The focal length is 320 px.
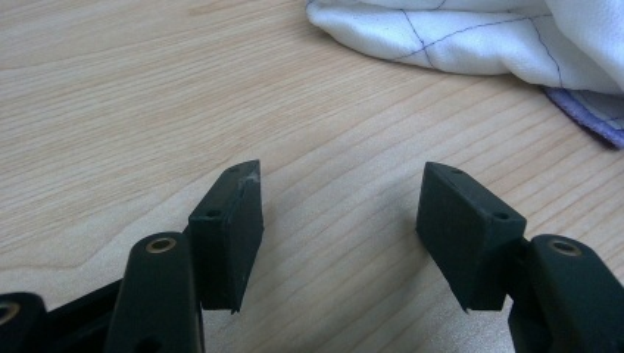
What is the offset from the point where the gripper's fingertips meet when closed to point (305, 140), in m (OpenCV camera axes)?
(-0.012, -0.022, 0.011)

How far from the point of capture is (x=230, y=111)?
0.430ft

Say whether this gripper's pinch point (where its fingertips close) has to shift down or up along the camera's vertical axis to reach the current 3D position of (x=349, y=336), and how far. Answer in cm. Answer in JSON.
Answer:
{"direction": "down", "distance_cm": 3.8}

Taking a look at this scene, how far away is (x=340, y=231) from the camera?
106 millimetres

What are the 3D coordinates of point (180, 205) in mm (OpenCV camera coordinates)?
(-46, 10, 111)

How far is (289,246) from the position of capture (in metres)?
0.104

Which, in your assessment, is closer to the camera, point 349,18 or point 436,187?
point 436,187

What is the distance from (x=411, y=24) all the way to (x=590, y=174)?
90 millimetres

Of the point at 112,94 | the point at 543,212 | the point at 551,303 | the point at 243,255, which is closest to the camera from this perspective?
the point at 551,303

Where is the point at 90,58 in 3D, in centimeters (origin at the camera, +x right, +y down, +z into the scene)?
(-10.3, -5.5, 14.7)

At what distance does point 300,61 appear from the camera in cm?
14.6

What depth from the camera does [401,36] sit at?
0.444 feet

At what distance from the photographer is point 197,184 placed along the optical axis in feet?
0.376

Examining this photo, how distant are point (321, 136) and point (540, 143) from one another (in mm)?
86

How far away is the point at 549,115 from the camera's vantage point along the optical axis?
13.1cm

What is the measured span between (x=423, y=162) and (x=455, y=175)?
0.119 feet

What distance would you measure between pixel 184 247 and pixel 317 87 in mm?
95

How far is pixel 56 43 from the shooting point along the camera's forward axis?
5.95 inches

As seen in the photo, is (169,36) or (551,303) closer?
(551,303)

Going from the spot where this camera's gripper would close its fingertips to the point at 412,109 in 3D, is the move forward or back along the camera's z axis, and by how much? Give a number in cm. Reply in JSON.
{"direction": "forward", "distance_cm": 1.8}

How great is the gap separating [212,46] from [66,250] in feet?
0.339

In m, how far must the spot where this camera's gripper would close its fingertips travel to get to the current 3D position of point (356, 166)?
0.014

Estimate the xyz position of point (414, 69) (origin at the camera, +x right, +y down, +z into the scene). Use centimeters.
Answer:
(4.6, -4.8, 14.3)

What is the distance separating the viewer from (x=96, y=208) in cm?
11.0

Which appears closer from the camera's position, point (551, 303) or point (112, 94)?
point (551, 303)

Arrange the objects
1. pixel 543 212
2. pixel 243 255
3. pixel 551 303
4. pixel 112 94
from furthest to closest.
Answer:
pixel 112 94
pixel 543 212
pixel 243 255
pixel 551 303
